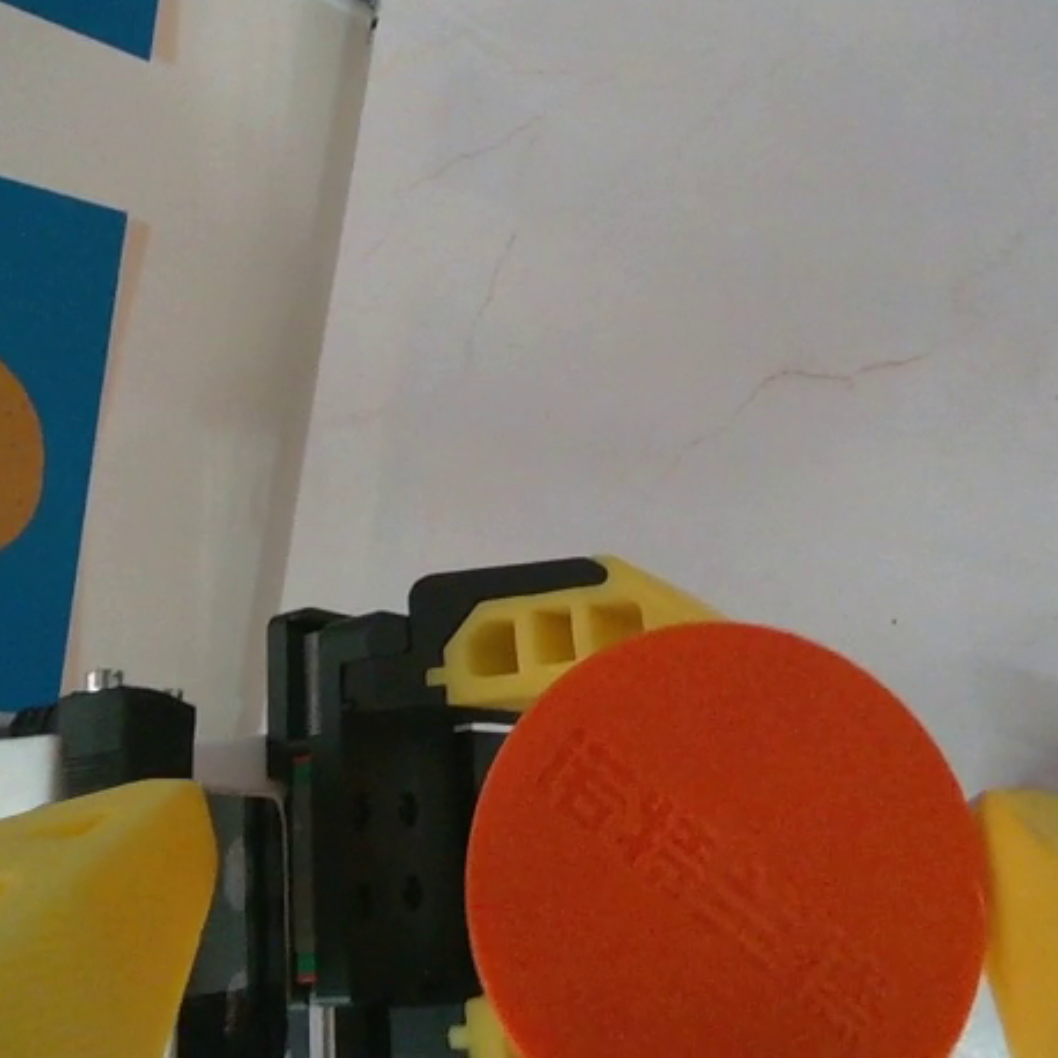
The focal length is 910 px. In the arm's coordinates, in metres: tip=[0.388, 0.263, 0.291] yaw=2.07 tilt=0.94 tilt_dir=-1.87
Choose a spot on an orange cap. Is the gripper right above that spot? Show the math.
Orange cap: pixel (726, 860)
Spot straight below the gripper: (588, 828)
Offset right in the image ≈ 0.020 m
Offset up in the image ≈ 0.001 m
Image right, in the arm's axes = (cos(yaw), sin(yaw)) = (cos(2.07), sin(2.07)) = (-0.479, 0.878)
Image up, in the arm's axes = (-sin(yaw), cos(yaw)) = (-0.878, -0.479)
Move = offset right · image right + offset up · image up = 0.020 · (-0.479, 0.878) + 0.001 · (-0.878, -0.479) = (-0.010, 0.017) m
New position = tip + move = (0.388, 0.263) + (-0.010, 0.017) = (0.378, 0.280) m
Distance to move = √((-0.010)² + 0.017²) = 0.01972 m
Lined up (within 0.02 m)? 0.01972 < 0.02, so yes
